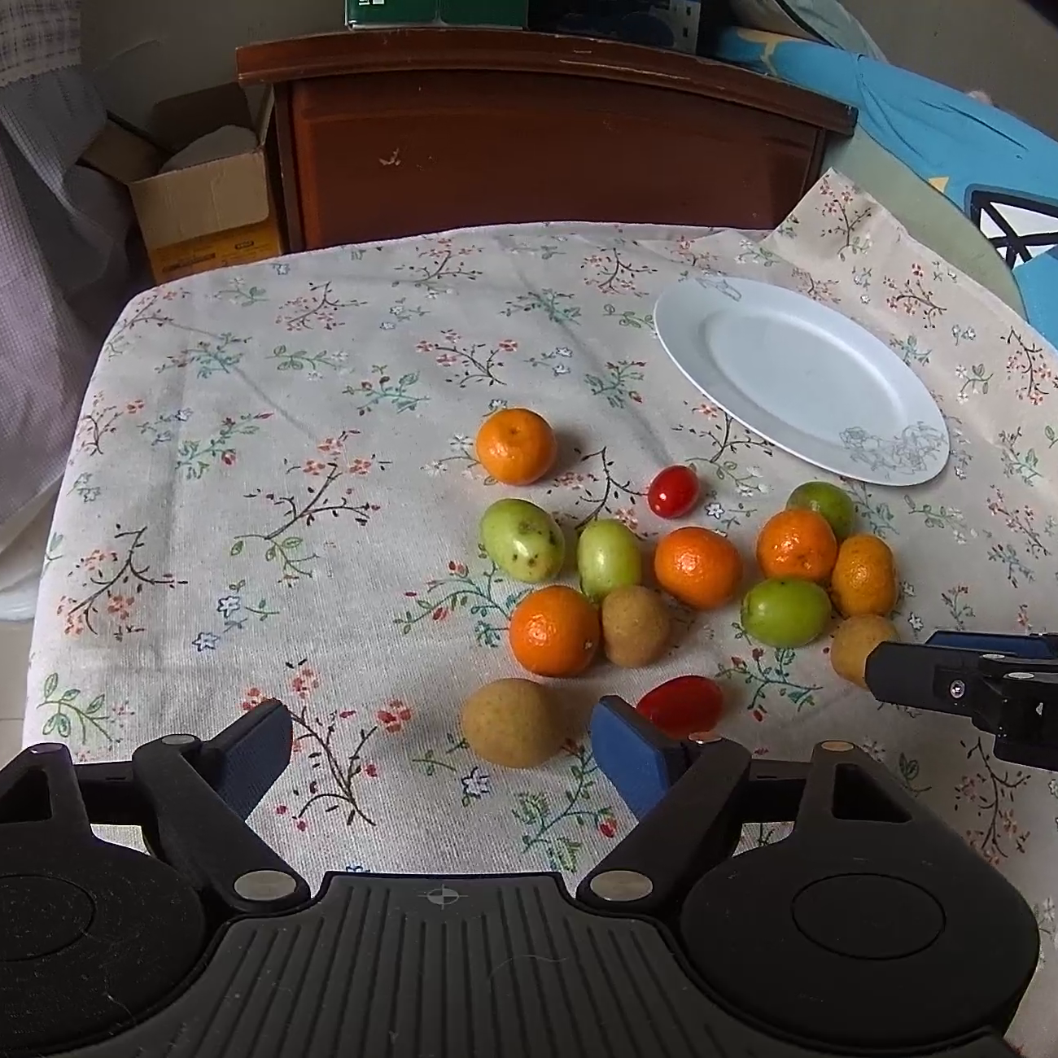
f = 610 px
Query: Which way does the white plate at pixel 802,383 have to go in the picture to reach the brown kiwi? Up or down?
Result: down
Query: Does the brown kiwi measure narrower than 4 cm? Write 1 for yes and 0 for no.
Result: 1
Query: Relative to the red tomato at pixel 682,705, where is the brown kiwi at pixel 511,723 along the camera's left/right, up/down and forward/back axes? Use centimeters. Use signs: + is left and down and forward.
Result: [+6, +0, -1]
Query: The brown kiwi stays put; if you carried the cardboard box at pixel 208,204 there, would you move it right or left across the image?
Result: right
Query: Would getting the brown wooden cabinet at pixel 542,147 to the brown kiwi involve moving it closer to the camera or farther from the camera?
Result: closer
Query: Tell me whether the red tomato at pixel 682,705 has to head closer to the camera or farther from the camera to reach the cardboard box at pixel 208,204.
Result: farther
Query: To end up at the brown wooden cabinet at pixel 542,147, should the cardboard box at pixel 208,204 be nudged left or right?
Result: right
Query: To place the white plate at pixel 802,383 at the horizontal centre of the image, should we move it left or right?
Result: left
